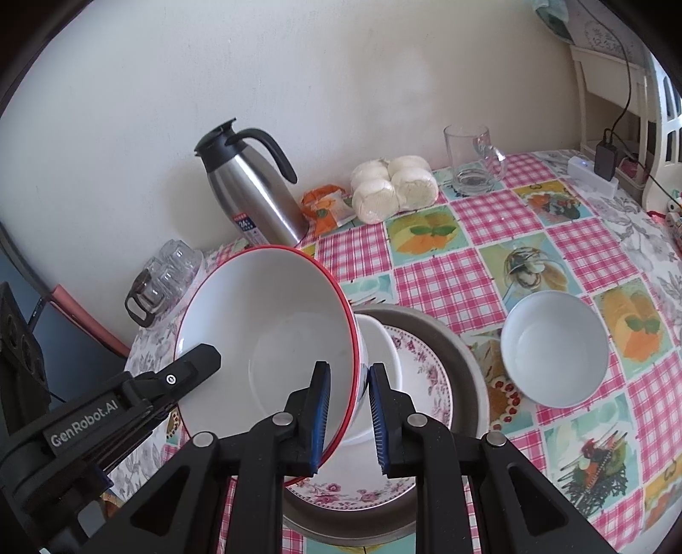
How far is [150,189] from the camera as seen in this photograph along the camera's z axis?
1.733 feet

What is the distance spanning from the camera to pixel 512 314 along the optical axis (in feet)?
0.68

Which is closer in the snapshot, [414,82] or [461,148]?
[461,148]

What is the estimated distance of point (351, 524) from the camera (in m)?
0.15

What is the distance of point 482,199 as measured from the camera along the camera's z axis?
0.38 metres

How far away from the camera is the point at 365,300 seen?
0.36 meters

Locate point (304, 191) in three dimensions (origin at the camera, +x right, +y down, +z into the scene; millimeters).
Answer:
(-98, -257, 575)

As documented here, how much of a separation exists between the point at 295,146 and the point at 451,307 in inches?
18.04

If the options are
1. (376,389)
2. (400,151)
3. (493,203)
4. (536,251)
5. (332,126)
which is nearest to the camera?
(376,389)

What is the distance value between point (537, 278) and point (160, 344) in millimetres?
742

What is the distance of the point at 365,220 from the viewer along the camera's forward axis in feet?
1.42

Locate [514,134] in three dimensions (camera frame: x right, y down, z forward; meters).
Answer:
(0.391, -0.385, 0.422)

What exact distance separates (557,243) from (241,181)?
1.670 feet

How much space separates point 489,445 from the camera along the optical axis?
6.1cm

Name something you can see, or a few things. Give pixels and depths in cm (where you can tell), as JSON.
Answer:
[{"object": "small white dish", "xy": [380, 348]}, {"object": "charger", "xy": [605, 163]}, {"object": "glass mug", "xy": [474, 158]}, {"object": "orange packet", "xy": [324, 208], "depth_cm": 46.1}, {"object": "steel thermos jug", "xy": [251, 191], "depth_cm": 40.8}, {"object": "plain white bowl", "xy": [554, 348], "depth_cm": 19.4}]

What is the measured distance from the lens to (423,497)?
4.8 cm

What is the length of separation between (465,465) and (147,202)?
2.785ft

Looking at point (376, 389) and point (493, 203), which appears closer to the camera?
point (376, 389)
